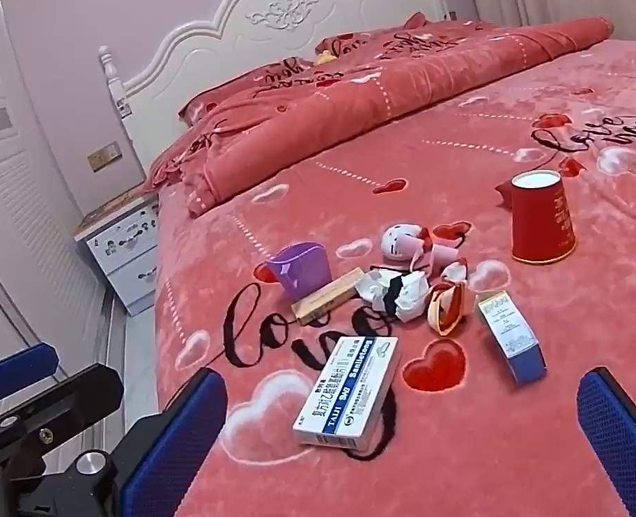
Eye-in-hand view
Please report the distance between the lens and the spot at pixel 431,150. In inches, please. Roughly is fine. 31 in
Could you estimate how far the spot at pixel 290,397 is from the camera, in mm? 371 mm
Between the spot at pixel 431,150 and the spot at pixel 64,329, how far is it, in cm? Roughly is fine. 127 cm
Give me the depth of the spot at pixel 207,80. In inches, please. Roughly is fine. 77 in
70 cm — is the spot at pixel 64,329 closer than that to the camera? no
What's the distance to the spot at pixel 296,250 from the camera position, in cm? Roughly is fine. 52 cm
